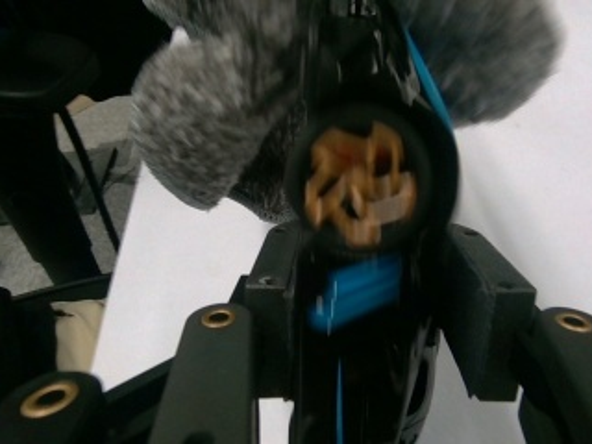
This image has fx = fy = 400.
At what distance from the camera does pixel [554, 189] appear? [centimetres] around 21.9 cm
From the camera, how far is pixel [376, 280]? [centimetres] around 7.0 cm
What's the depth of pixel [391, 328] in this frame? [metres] around 0.073 m
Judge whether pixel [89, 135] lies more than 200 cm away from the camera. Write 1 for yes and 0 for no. 0
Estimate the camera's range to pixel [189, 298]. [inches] around 8.1 in
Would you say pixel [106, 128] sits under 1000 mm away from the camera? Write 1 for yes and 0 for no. 0
